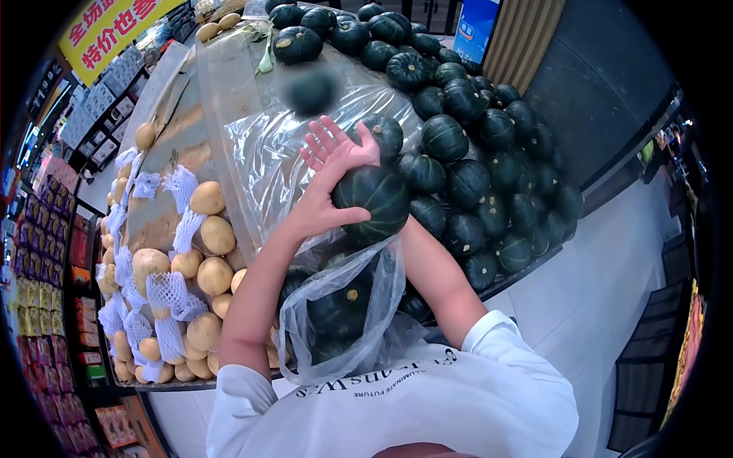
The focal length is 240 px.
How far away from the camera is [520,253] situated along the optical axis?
1.331 ft

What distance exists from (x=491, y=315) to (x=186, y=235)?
499 mm

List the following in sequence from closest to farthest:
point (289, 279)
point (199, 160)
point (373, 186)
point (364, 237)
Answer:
point (373, 186) < point (364, 237) < point (289, 279) < point (199, 160)

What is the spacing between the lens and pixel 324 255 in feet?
1.417

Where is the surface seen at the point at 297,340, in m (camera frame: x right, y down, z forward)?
(-0.080, 0.140, 0.305)

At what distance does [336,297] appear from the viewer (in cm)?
30.9

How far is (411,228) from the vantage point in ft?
1.121

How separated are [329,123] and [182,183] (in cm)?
31.9

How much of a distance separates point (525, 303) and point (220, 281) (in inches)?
63.54

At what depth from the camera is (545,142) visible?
40.0 centimetres

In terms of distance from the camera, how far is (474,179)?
1.164ft

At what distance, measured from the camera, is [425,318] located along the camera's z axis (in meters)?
0.396

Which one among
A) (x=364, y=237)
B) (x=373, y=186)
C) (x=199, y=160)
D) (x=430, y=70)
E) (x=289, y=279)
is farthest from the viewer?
(x=430, y=70)

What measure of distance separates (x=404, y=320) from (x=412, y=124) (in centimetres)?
37.9

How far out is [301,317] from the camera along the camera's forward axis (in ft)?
0.988

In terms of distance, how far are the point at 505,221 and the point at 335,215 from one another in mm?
367

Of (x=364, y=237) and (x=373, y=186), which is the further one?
(x=364, y=237)

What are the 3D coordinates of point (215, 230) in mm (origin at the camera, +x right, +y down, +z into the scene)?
(-247, -21, 367)

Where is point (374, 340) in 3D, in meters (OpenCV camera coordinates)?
(0.026, 0.131, 0.292)

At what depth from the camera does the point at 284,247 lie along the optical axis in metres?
0.297

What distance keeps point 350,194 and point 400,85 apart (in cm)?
32.2

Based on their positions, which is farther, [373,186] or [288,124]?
[288,124]

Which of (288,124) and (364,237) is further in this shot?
(288,124)
